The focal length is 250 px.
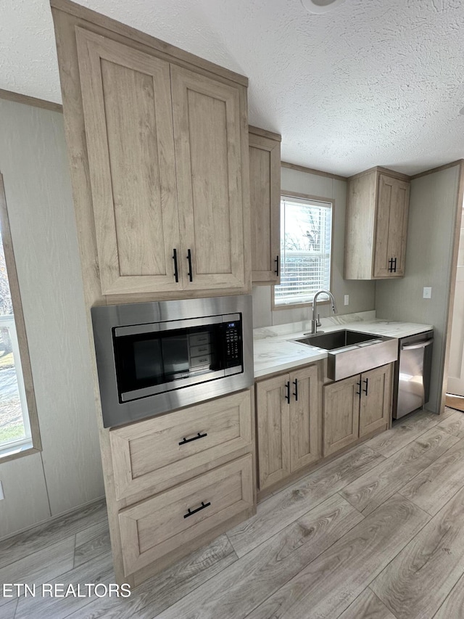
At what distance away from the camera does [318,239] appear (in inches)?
106

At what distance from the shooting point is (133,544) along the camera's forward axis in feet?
3.98

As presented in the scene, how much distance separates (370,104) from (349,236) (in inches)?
54.8

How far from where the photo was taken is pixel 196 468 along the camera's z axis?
1.35m

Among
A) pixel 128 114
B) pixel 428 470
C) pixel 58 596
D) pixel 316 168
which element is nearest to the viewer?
pixel 128 114

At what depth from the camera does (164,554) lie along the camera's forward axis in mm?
1307

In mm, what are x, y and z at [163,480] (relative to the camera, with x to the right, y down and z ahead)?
(-341, 852, 1264)

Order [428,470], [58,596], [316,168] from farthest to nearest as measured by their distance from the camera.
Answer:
[316,168] > [428,470] > [58,596]

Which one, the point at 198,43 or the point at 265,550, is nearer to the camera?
the point at 198,43

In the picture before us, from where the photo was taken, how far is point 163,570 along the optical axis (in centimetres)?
135

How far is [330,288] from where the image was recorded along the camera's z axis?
279 centimetres

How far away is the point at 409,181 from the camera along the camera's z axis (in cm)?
275

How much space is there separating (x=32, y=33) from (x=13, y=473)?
2.20 meters

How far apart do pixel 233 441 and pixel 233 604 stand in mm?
681

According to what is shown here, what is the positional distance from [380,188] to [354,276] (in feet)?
2.94

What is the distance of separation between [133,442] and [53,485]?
980mm

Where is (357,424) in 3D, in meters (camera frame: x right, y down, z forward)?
(1.09, 0.99, 2.20)

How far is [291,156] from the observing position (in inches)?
88.2

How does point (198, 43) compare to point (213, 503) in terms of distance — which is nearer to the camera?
point (198, 43)

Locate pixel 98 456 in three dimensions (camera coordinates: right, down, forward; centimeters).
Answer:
(-93, 102, 176)

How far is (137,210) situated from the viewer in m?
1.10

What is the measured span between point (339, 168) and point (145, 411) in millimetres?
2725
